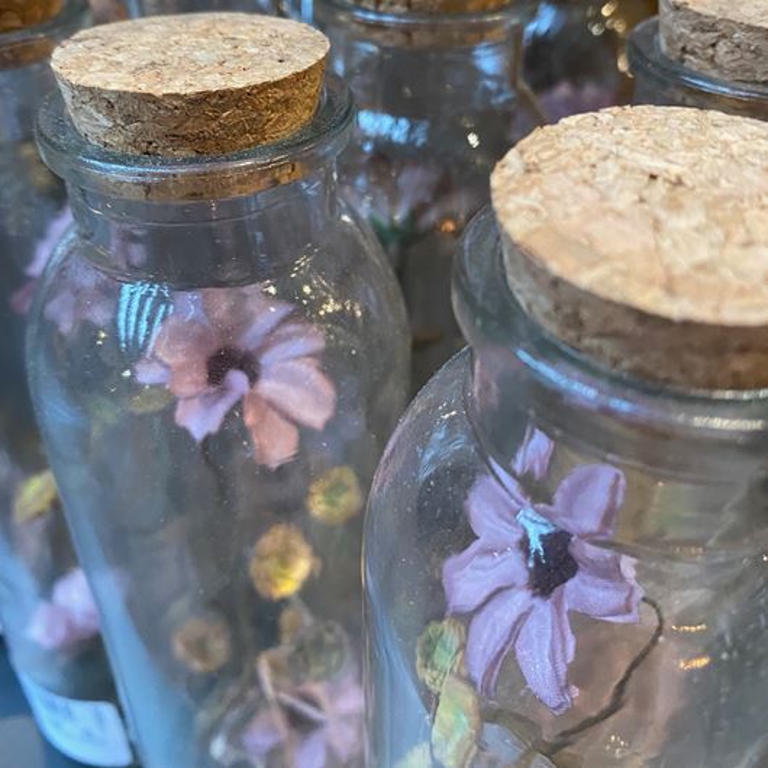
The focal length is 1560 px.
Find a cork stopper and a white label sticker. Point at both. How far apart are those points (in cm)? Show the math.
Cork stopper: at (192, 83), depth ~ 22.0 cm
White label sticker: at (80, 726), depth ~ 32.8 cm
Offset across the image ~ 12.0 cm
Depth offset = 32.8 - 22.0 = 10.8 cm
Distance = sqrt(offset across the image**2 + depth offset**2) = sqrt(12.0**2 + 10.8**2) = 16.1 cm
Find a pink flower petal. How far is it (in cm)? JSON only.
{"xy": [548, 652], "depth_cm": 21.8}
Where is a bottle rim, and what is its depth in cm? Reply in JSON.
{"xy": [196, 170], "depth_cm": 22.1}
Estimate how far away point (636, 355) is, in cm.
17.3
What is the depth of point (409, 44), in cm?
26.9
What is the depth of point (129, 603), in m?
0.29
